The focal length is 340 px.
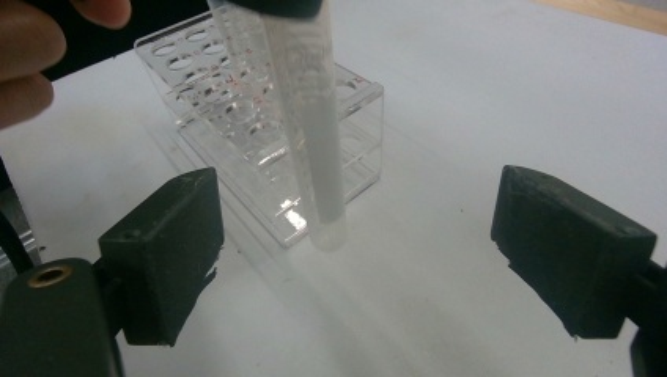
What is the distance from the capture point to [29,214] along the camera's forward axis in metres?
0.23

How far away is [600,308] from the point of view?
0.07 m

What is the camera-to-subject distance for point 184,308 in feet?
0.25

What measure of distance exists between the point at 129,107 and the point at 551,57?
37.7 centimetres

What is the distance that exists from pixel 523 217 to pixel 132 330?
93 mm

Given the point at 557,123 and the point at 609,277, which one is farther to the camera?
the point at 557,123

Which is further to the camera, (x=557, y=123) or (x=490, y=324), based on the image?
(x=557, y=123)

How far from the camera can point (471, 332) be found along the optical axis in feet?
0.54

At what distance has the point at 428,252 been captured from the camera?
0.633ft

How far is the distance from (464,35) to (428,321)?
0.29 m

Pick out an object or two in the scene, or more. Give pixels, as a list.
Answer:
- clear rack [260,126]

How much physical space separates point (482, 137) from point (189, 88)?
0.649ft

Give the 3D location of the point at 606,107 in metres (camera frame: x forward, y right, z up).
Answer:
(0.255, 0.206, 0.061)

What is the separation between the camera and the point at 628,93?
262 mm

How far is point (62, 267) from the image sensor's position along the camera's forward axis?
2.53 inches

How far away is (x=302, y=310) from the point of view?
178 millimetres

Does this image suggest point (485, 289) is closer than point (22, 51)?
No

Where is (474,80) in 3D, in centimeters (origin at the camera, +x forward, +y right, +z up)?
(28.9, 12.0, 9.1)
